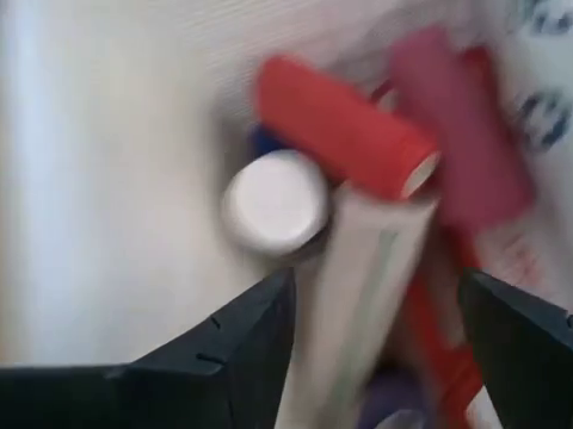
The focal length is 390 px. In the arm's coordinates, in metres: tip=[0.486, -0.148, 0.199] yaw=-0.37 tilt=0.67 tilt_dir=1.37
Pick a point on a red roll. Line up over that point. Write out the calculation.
Red roll: at (371, 149)
Going straight down, the gripper lands at: (389, 309)
Gap right in the image ≈ -0.006 m
Gap up in the image ≈ 0.070 m
Image right, in the arm's axes = (cos(yaw), sin(yaw)) = (cos(-0.37), sin(-0.37)) = (0.932, -0.362)
Image up, in the arm's axes = (-sin(yaw), cos(yaw)) = (0.362, 0.932)
Move = gap right · image right + gap up · image up = -0.006 · (0.932, -0.362) + 0.070 · (0.362, 0.932) = (0.020, 0.067) m
New position = tip + move = (0.486, -0.148) + (0.020, 0.067) = (0.506, -0.081) m
Distance to move = √(0.020² + 0.067²) = 0.070 m
Lined up before the move (within 0.02 m)? 0.070 ≥ 0.02, so no
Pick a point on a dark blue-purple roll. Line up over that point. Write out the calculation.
Dark blue-purple roll: at (399, 409)
Going straight down, the gripper lands at: (389, 309)
Gap right in the image ≈ 0.002 m
Gap up in the image ≈ -0.051 m
Image right, in the arm's axes = (cos(yaw), sin(yaw)) = (cos(-0.37), sin(-0.37)) = (0.932, -0.362)
Image up, in the arm's axes = (-sin(yaw), cos(yaw)) = (0.362, 0.932)
Move = gap right · image right + gap up · image up = 0.002 · (0.932, -0.362) + (-0.051) · (0.362, 0.932) = (-0.017, -0.048) m
New position = tip + move = (0.486, -0.148) + (-0.017, -0.048) = (0.469, -0.196) m
Distance to move = √((-0.017)² + (-0.048)²) = 0.051 m
Lined up before the move (within 0.02 m)? 0.051 ≥ 0.02, so no
